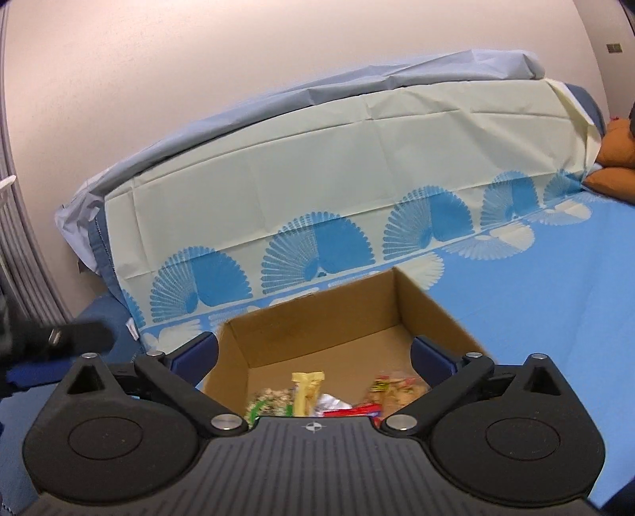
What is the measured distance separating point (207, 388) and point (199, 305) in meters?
0.42

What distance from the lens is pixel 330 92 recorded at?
0.67 m

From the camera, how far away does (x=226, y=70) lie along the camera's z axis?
27.52 inches

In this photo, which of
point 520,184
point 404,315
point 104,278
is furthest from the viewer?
point 520,184

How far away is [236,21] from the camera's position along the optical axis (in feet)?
2.13

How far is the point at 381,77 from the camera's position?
0.68m

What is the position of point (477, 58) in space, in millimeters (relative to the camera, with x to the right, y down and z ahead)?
(548, -698, 702)

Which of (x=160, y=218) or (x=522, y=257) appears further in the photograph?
(x=160, y=218)

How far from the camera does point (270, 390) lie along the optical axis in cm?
36.9

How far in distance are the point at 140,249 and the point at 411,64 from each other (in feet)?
3.05

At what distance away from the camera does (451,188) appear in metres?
0.71

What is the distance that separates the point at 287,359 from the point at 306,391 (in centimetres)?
16.3

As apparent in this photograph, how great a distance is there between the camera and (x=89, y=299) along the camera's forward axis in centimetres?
84.9

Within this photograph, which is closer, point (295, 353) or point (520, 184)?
point (295, 353)

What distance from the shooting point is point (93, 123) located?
26.60 inches

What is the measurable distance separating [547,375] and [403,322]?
40.9cm

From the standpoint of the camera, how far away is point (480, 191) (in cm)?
71.4

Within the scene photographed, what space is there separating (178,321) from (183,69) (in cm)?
73.0

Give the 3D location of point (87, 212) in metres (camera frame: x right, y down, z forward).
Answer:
(-0.641, -0.152, 0.641)

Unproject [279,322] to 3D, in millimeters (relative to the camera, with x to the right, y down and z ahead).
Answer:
(-55, 85, 444)

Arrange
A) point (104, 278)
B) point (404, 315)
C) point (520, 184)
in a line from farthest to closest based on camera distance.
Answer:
point (520, 184)
point (104, 278)
point (404, 315)

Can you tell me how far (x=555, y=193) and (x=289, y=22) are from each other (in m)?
1.02

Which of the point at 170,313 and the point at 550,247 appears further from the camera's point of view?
the point at 170,313
